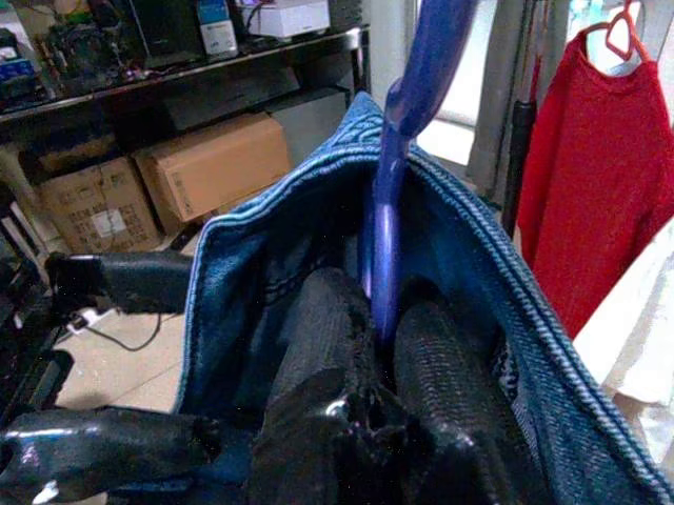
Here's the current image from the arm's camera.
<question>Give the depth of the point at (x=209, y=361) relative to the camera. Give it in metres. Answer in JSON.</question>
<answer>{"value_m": 0.121}</answer>
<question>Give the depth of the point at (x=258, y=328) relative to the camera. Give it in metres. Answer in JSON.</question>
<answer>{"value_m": 0.129}</answer>
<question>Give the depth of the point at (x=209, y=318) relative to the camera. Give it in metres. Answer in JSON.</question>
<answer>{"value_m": 0.114}</answer>
